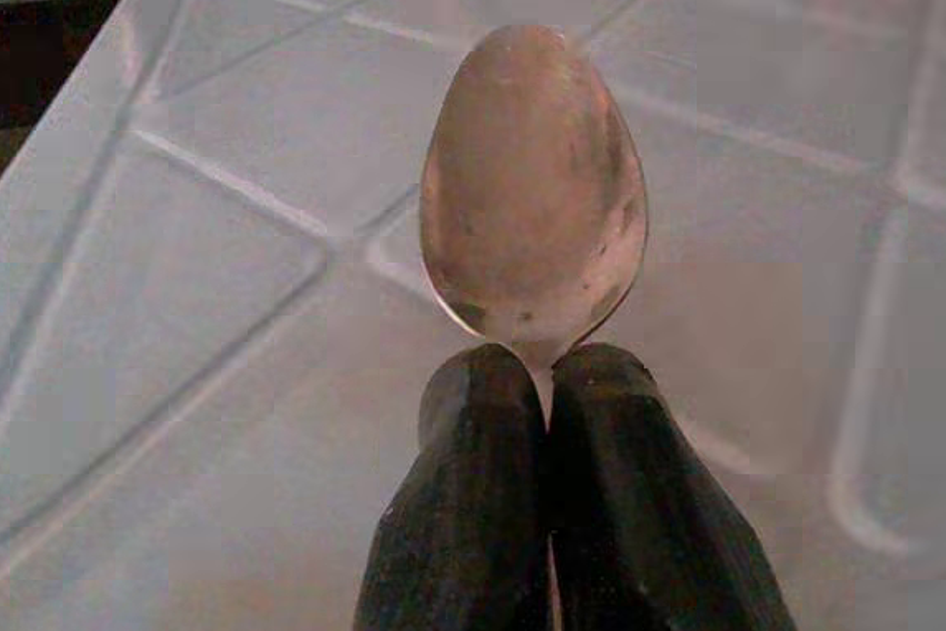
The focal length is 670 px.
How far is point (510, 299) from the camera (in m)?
0.11
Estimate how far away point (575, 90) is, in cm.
11.5
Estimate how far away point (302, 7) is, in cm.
25.6
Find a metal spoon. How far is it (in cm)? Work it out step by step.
Location: (535, 200)
Edge pixels: (440, 108), (626, 293)
Size in pixels = sqrt((626 - 440)^2 + (293 - 108)^2) = 262 px
Real size ≈ 4.5 cm
Distance from the camera = focal length * real size / size in pixels = 670 * 4.5 / 262 = 11.5 cm
